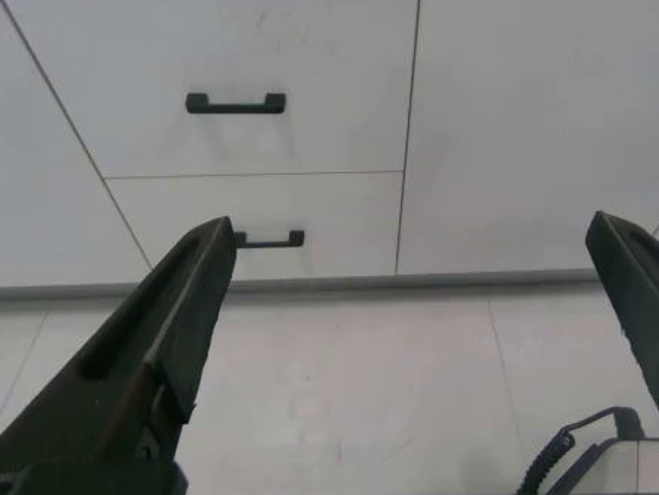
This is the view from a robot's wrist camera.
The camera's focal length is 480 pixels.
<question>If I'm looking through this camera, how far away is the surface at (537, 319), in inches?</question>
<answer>32.2 inches</answer>
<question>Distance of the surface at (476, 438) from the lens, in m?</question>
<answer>0.702 metres</answer>
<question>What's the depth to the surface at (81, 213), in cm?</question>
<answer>65.9 centimetres</answer>
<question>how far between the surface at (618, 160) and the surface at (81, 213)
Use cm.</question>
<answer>69.6 centimetres</answer>
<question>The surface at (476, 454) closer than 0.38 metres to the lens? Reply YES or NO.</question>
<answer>NO</answer>
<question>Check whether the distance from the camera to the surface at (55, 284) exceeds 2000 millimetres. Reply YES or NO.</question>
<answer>NO</answer>
